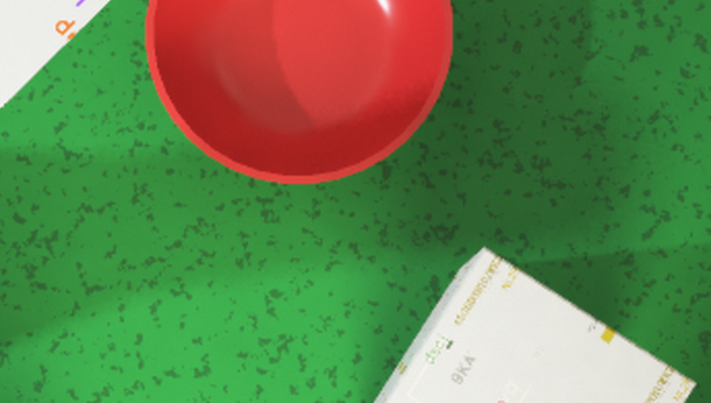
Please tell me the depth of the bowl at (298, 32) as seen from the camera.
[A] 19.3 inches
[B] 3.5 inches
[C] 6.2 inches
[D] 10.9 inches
A
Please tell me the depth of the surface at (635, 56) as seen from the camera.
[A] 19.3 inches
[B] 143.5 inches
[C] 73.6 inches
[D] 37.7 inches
A
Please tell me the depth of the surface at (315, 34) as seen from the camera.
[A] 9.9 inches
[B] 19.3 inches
B
